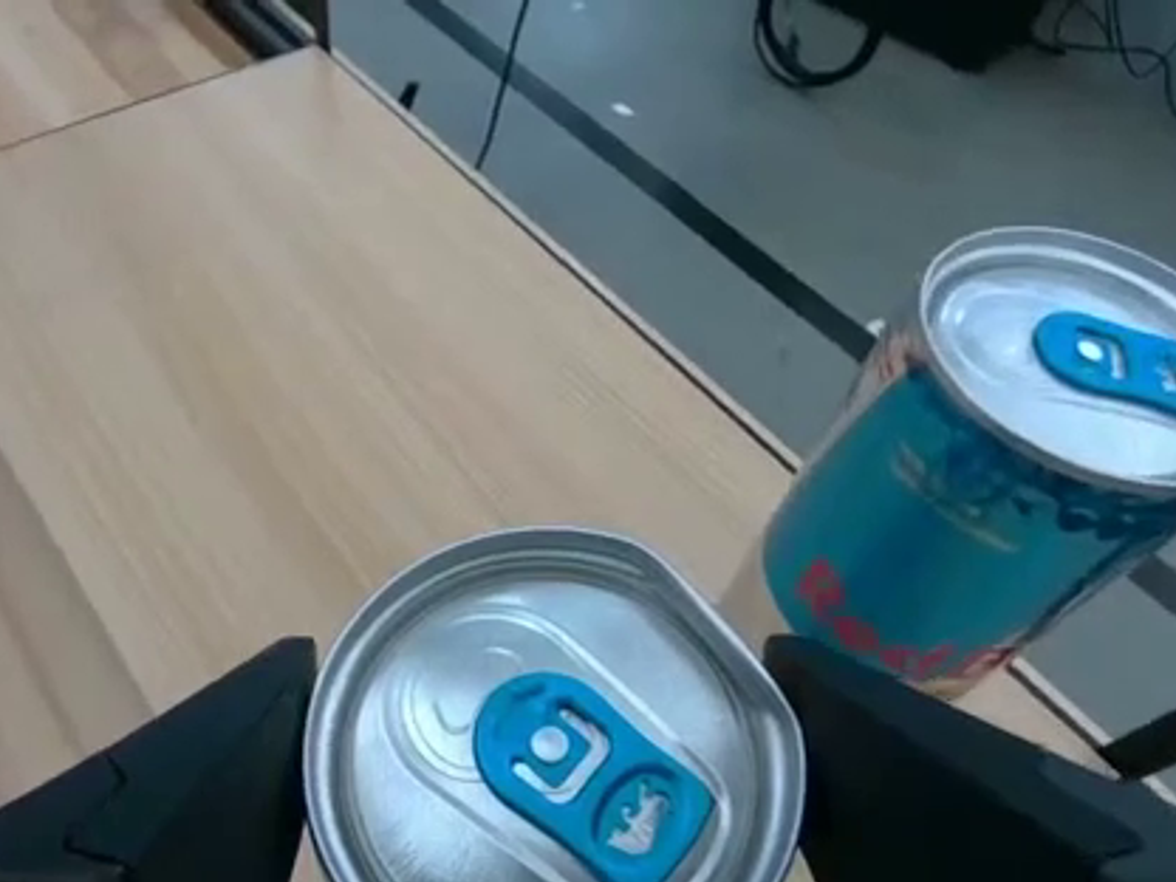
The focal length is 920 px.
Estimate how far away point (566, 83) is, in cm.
196.7
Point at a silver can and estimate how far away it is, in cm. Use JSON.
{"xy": [552, 770], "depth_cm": 9.1}
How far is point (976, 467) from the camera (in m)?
0.138
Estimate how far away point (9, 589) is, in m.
0.305
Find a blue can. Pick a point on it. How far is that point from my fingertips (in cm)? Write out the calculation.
Where the fingertips would meet: pixel (555, 668), depth ≈ 10.9 cm
Blue can: pixel (1024, 467), depth ≈ 13.3 cm
Ahead = object depth - fingertip depth = 13.3 - 10.9 = 2.4 cm
Right of the fingertips ≈ 7.1 cm
Down from the fingertips ≈ -2.5 cm
Total distance = sqrt(ahead^2 + right^2 + down^2) = sqrt(2.4^2 + 7.1^2 + (-2.5)^2) = 7.9 cm
